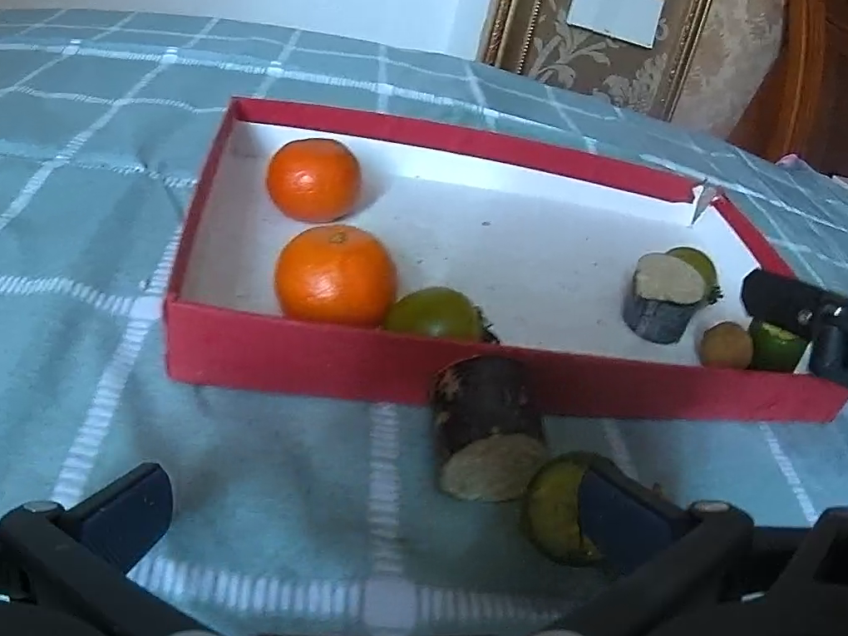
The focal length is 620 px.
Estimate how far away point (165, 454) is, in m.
0.17
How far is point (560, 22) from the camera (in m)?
0.81
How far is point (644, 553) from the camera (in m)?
0.10
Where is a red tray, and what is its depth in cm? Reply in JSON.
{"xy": [534, 229], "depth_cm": 32.8}
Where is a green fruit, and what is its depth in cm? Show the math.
Location: (432, 312)
Opposite edges: (393, 306), (482, 318)
Size in the image = sqrt((482 - 393)**2 + (318 - 306)**2) = 90 px
Physical size ~ 2.9 cm
Depth = focal length * physical size / size in the image = 620 * 2.9 / 90 = 20.0 cm
